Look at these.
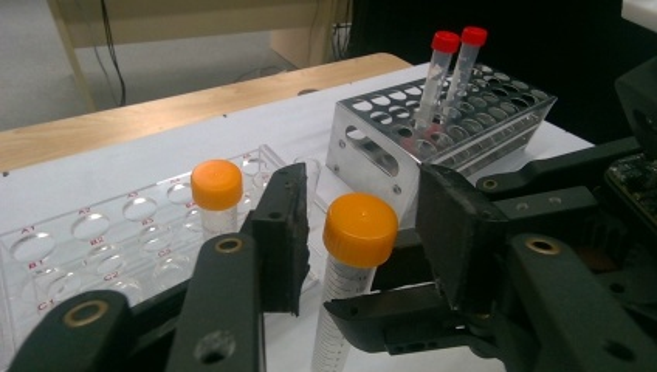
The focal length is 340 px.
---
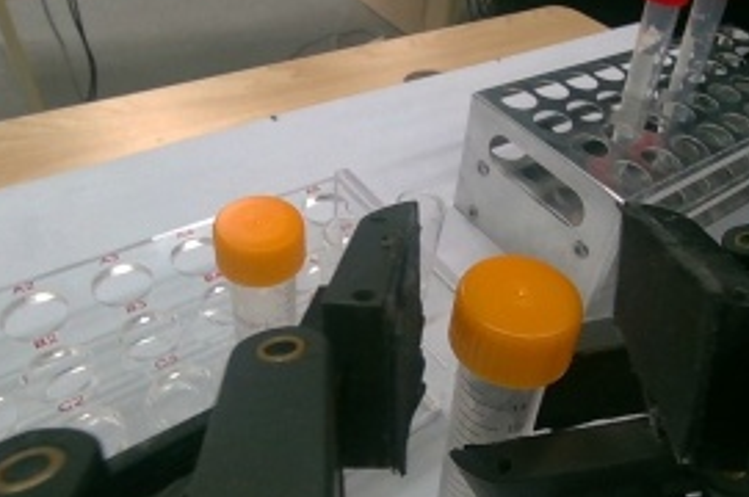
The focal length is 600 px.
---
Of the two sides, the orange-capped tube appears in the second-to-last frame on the left.
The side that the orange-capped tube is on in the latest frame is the left.
